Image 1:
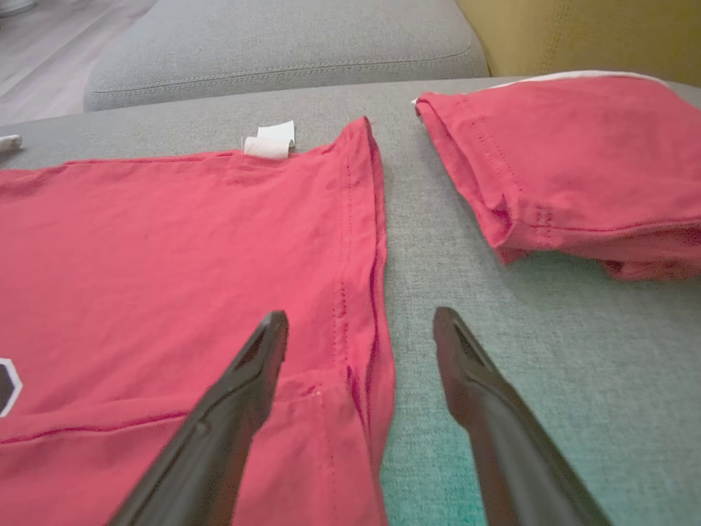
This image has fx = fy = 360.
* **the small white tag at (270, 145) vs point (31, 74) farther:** point (31, 74)
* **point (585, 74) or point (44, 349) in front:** point (44, 349)
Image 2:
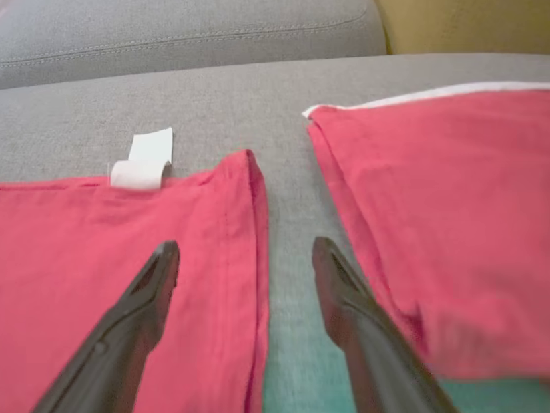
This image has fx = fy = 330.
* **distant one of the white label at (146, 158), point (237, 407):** the white label at (146, 158)
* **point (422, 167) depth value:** 0.134 m
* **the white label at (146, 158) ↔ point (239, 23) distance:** 0.277 m
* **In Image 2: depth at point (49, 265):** 0.141 m
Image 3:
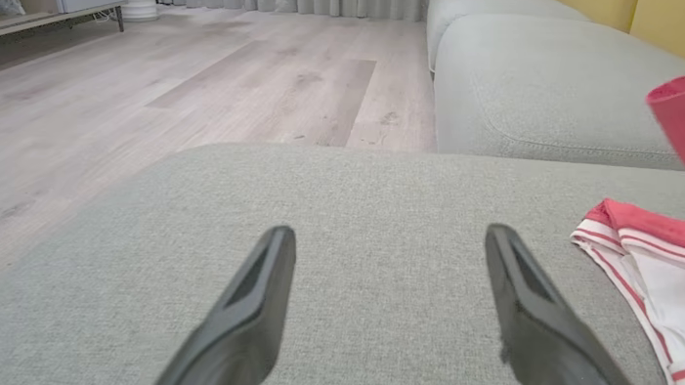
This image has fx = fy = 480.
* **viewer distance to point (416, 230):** 0.325 m
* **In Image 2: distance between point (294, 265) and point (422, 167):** 0.064 m
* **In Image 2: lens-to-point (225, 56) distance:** 0.393 m
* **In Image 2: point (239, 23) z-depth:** 0.390 m
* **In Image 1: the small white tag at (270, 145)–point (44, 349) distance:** 0.151 m
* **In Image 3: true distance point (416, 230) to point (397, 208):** 0.035 m
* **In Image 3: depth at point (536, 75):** 0.791 m
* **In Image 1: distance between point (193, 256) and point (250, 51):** 0.388 m
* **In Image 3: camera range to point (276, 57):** 2.404 m
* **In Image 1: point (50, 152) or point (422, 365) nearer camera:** point (422, 365)
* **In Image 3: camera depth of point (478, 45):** 1.075 m
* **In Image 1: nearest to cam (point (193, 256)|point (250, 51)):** point (193, 256)
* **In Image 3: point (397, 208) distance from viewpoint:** 0.355 m
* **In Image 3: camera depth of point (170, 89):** 1.883 m
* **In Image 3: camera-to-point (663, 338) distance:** 0.220 m
